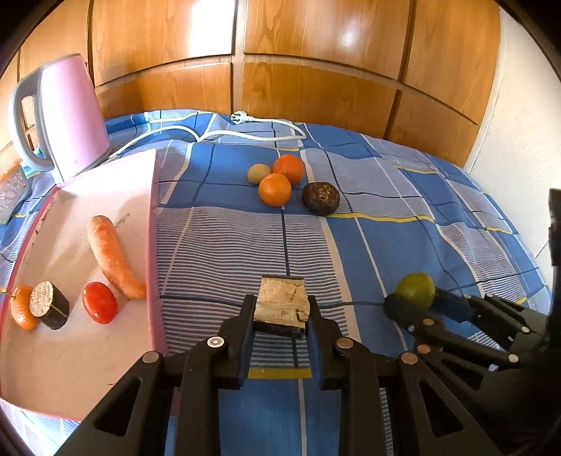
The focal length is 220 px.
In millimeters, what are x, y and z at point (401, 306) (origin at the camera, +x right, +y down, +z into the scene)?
(83, 42, 124)

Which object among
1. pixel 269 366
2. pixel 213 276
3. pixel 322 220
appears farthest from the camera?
pixel 322 220

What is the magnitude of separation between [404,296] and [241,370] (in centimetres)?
12.1

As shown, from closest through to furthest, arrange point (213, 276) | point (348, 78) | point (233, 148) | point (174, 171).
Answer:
point (213, 276) < point (174, 171) < point (233, 148) < point (348, 78)

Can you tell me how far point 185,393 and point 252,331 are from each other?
48 millimetres

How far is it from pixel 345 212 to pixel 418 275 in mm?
112

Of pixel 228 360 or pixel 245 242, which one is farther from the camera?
pixel 245 242

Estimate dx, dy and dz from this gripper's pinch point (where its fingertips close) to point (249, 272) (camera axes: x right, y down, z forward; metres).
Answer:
(-0.021, -0.014, 0.029)

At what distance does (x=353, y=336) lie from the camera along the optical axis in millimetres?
127

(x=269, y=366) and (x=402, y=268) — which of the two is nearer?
(x=269, y=366)

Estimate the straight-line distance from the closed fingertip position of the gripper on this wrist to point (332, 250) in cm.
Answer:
7.6

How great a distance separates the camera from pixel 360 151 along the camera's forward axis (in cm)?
33.7

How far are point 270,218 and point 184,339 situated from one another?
0.134 meters

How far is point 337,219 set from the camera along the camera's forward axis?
215 millimetres

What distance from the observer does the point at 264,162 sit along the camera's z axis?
0.276 metres

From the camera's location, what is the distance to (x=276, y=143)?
1.032 feet

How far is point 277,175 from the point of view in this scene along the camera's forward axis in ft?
0.695

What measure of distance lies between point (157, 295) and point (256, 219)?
11.5 centimetres

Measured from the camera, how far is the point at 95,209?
0.186m

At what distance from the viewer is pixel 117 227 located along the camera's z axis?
0.564ft

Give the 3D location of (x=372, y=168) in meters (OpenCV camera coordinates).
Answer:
(0.150, -0.121, 0.304)

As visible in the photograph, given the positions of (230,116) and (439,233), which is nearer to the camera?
(439,233)

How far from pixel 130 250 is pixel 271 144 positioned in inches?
9.87

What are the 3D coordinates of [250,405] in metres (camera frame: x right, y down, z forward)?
(-0.015, 0.089, 0.094)

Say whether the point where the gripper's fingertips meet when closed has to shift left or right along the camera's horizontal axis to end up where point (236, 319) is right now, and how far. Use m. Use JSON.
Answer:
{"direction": "left", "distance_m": 0.019}

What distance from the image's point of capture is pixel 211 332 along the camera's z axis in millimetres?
122

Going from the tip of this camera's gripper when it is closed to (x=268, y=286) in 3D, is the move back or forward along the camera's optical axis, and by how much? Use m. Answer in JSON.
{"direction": "back", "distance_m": 0.023}
